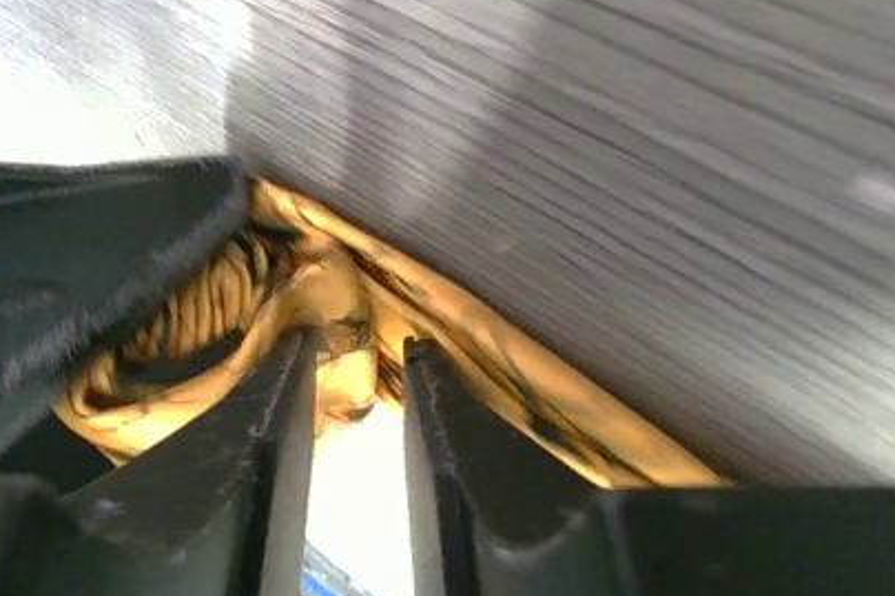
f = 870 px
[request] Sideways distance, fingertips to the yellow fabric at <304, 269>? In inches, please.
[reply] left: 0.3
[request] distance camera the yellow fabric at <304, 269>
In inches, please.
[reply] 5.8
